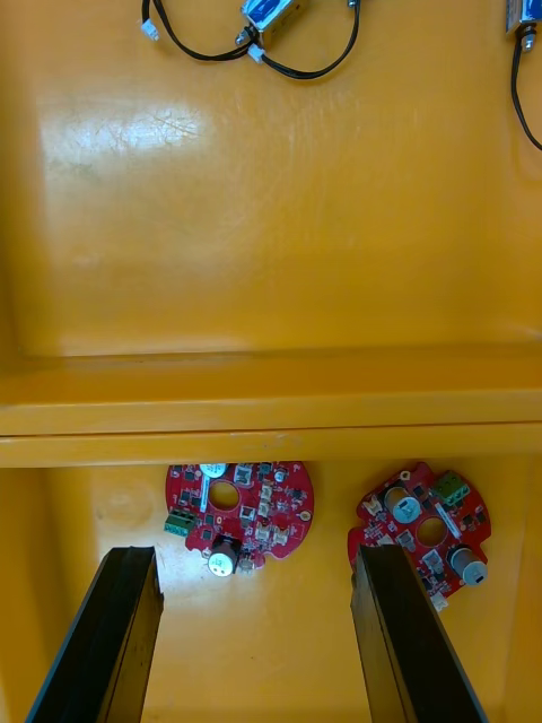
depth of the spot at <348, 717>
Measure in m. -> 0.315 m.
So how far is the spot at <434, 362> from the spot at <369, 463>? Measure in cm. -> 7.7 cm.
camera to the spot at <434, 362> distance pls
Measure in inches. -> 9.0 in.
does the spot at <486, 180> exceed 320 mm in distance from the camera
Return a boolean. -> False
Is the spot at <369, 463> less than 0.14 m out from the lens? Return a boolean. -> False
